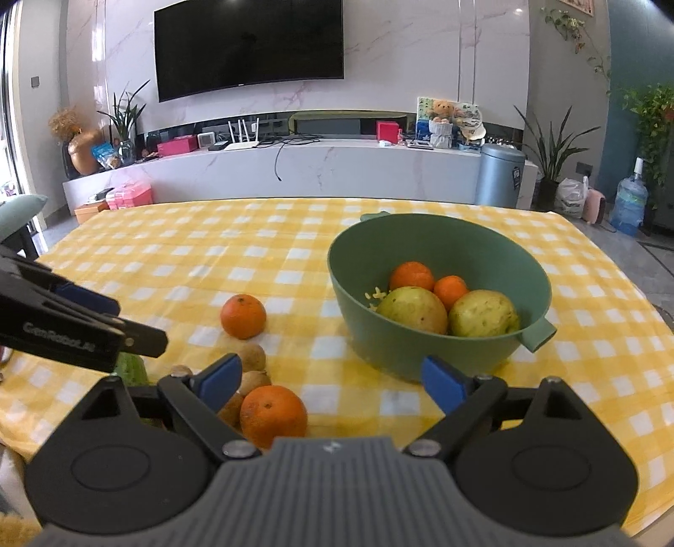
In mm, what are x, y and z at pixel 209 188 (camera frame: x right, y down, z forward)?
(-751, -578, 1762)

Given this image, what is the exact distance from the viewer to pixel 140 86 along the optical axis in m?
1.567

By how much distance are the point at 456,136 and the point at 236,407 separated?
6.356ft

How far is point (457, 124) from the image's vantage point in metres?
1.616

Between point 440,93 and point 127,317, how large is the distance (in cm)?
194.9

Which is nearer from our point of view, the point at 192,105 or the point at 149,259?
the point at 149,259

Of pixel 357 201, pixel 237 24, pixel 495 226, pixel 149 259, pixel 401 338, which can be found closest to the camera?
pixel 401 338

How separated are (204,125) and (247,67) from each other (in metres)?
0.514

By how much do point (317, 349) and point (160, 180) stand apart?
1.980 metres

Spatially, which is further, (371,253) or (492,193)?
(492,193)

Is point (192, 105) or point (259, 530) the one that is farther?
point (192, 105)

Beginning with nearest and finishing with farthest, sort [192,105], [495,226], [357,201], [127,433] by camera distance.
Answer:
[127,433]
[495,226]
[357,201]
[192,105]

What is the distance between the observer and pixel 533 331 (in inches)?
6.95

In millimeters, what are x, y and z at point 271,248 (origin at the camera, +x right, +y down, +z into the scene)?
(-87, -49, 438)

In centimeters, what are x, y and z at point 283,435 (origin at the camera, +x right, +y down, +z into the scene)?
(-3.1, 9.7, 18.3)

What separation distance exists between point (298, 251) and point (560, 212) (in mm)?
2047

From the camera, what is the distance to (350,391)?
24.0cm

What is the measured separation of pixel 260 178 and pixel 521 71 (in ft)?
5.919

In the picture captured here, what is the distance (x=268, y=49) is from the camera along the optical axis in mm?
1417

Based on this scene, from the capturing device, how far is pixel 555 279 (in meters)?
0.365

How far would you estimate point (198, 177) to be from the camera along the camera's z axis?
172.9cm

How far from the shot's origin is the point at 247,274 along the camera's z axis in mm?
383

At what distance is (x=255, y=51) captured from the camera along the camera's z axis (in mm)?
1427
